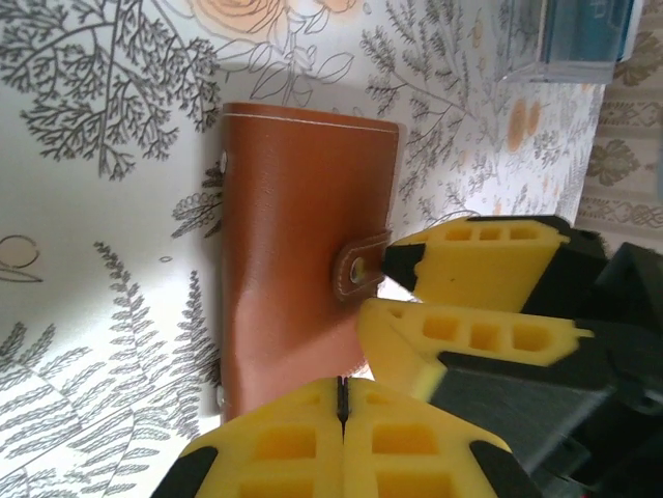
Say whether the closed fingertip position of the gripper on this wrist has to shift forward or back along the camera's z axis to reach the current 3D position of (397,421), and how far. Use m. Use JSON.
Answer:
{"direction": "back", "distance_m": 0.024}

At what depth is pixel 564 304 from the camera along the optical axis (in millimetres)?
151

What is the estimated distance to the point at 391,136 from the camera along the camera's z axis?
5.89 inches

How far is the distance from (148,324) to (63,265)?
0.028m

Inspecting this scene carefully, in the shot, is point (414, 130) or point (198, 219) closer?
point (198, 219)

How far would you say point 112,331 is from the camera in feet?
0.342

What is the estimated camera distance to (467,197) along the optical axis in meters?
0.263

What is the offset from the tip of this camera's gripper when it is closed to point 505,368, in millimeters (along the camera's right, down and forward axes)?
(40, -5, 5)

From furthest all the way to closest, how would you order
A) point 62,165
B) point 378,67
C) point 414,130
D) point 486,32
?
point 486,32 → point 414,130 → point 378,67 → point 62,165

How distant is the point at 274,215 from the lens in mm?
116

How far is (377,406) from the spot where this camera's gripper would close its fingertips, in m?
0.019

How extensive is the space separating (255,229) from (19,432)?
0.239 ft

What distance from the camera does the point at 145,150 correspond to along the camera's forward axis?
0.100 meters

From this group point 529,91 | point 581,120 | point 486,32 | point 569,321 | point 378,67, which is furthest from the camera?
point 581,120

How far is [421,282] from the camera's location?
0.539 feet

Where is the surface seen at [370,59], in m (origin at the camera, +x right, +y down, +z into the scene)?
(0.014, -0.074, 0.157)

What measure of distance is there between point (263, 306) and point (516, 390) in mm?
72

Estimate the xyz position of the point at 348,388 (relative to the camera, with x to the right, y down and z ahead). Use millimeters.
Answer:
(3, 29, 84)

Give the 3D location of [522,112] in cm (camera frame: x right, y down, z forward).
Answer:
(14.4, -10.5, 30.8)

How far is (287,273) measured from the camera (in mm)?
125

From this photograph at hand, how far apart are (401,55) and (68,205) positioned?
14.1 centimetres

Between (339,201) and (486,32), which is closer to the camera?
(339,201)

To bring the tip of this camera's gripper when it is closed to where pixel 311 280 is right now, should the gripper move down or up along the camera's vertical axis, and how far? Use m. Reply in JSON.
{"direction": "up", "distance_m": 0.024}

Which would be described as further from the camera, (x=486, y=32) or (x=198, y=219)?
(x=486, y=32)

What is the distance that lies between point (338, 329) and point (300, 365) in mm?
20

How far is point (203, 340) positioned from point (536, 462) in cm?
10.3

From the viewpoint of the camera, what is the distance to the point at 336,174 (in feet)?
0.427
